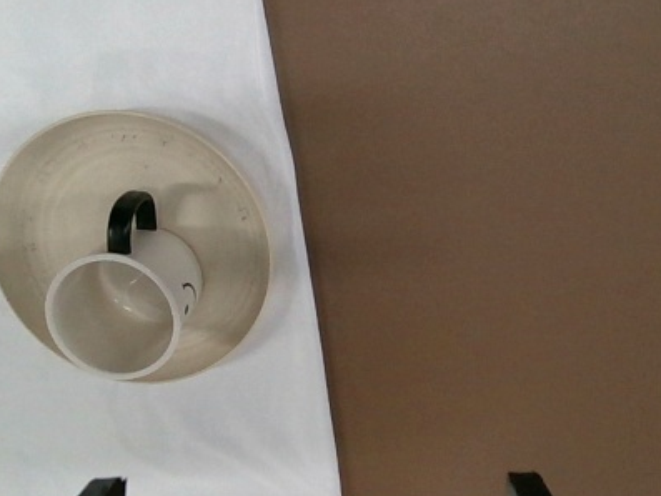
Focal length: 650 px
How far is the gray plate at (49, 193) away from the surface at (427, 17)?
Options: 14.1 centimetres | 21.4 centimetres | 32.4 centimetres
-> 32.4 centimetres
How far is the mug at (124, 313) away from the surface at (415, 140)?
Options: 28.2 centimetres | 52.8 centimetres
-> 28.2 centimetres
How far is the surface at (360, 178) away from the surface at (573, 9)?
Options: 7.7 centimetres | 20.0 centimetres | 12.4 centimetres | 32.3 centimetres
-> 20.0 centimetres
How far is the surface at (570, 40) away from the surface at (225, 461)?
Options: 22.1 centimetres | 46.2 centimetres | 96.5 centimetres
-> 46.2 centimetres
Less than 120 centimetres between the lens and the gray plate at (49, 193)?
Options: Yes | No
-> Yes
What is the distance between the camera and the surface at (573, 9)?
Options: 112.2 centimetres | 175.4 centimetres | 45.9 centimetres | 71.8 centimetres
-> 45.9 centimetres
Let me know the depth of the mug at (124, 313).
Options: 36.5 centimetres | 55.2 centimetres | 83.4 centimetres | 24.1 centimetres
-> 55.2 centimetres
